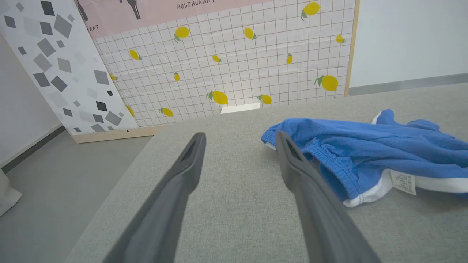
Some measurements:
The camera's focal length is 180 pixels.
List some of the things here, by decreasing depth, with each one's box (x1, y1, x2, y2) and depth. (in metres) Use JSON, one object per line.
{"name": "lemon print partition board", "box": [94, 0, 355, 127], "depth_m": 0.930}
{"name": "blue jacket", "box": [261, 110, 468, 207], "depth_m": 0.225}

